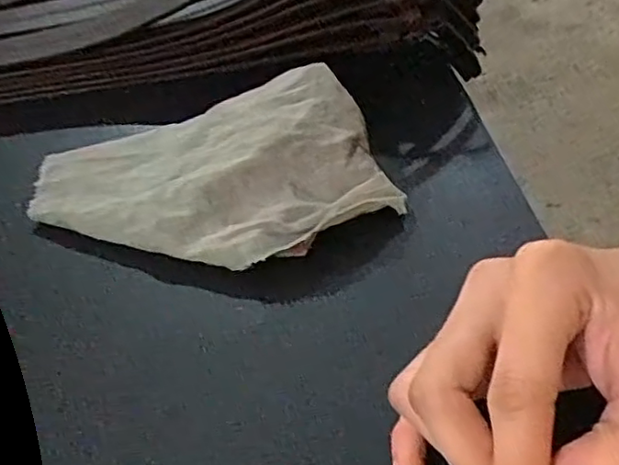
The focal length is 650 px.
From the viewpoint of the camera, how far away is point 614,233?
1310mm

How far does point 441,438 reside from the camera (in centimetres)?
20.2

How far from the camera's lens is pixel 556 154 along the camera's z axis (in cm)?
143.3

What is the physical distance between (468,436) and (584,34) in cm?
181.5

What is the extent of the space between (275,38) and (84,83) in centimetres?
13.4

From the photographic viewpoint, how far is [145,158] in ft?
1.20

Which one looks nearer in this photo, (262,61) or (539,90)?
(262,61)

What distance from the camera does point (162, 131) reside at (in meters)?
0.38

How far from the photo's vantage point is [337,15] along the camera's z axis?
0.41 metres

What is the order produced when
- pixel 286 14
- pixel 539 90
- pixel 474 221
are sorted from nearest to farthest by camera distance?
pixel 474 221
pixel 286 14
pixel 539 90

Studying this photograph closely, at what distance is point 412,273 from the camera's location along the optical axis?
1.014ft

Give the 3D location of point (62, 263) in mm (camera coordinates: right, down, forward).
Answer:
(-130, 16, 344)

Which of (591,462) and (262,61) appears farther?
(262,61)

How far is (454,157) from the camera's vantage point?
353mm

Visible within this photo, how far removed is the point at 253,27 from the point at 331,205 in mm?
166

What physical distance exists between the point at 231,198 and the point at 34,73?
0.672 ft

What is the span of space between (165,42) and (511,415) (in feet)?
1.11

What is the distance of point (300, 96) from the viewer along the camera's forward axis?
350 millimetres

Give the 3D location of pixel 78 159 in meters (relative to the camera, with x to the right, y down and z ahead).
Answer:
(-0.134, -0.042, 0.378)

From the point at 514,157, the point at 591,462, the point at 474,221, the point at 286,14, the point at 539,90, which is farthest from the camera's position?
the point at 539,90

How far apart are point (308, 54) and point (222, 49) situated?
0.06 meters

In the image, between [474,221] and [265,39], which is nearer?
[474,221]

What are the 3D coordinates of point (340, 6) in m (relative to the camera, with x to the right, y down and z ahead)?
(0.019, -0.142, 0.411)
